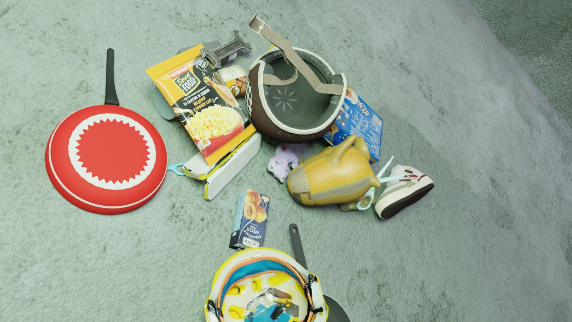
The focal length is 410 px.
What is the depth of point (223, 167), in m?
0.862
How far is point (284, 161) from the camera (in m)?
0.986
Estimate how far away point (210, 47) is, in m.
0.935
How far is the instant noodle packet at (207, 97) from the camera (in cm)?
85.0
